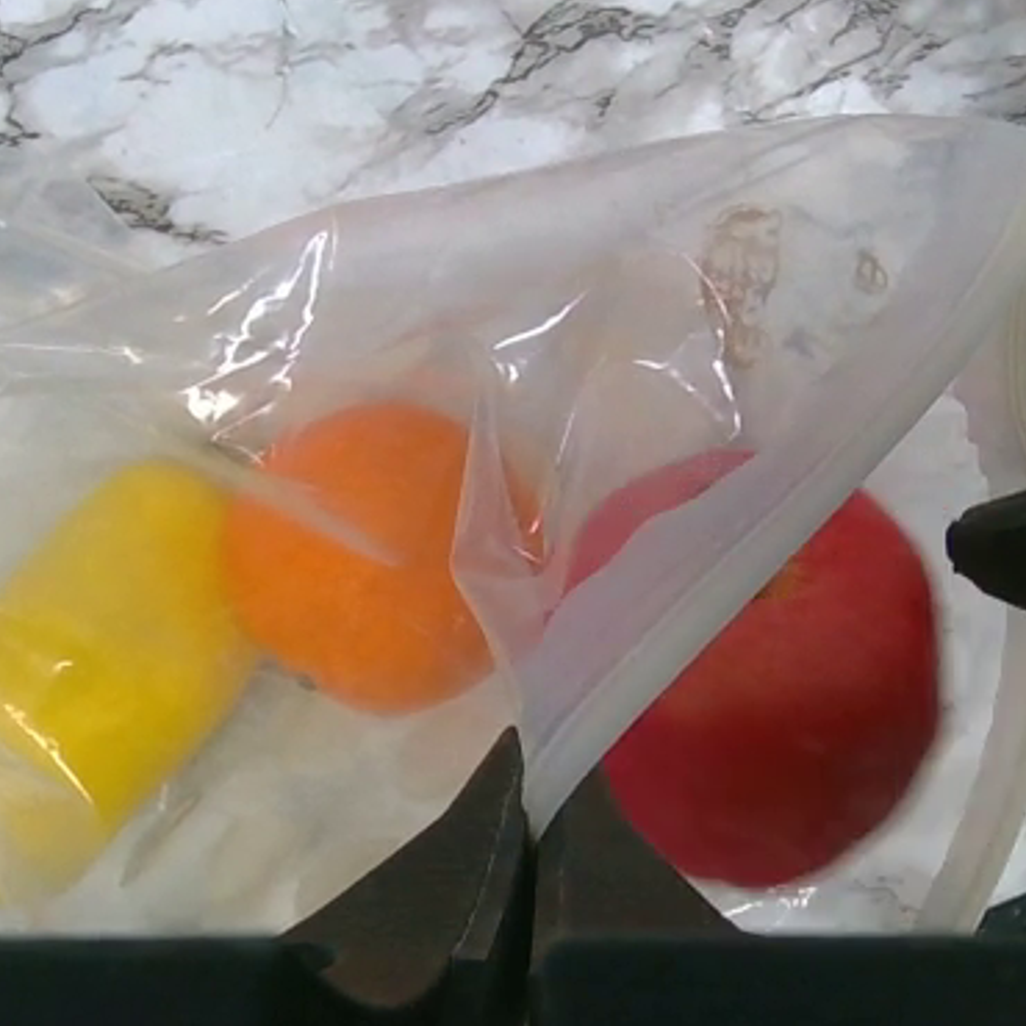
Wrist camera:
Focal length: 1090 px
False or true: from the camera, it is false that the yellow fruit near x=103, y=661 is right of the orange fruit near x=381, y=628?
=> true
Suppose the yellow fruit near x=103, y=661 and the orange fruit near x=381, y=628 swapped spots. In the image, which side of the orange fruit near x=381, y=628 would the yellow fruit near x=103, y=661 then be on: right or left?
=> right
